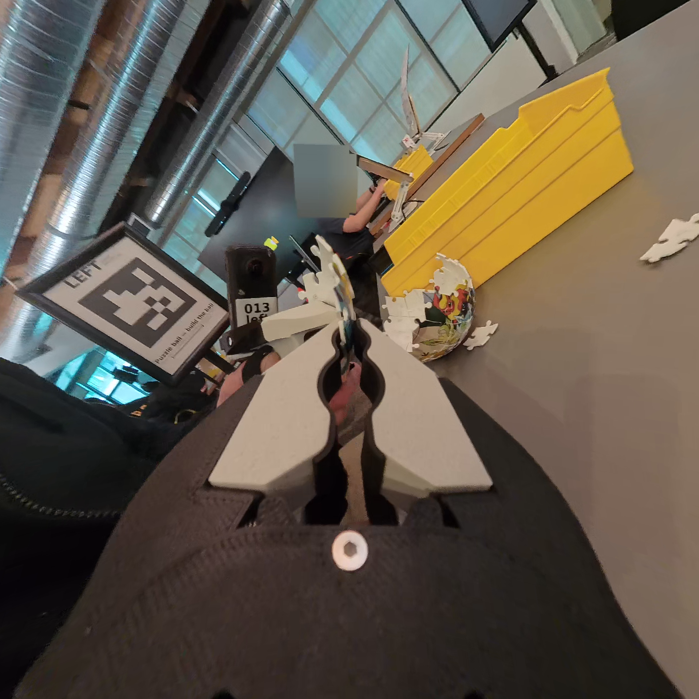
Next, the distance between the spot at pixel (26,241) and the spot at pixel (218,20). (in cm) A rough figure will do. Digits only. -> 315
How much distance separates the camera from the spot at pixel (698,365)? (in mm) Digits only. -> 160
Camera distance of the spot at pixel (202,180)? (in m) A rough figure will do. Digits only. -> 4.32
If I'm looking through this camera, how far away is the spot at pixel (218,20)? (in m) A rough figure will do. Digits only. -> 3.21
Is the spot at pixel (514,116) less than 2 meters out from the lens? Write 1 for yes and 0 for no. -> 1
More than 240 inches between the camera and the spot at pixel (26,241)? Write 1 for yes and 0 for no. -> 0
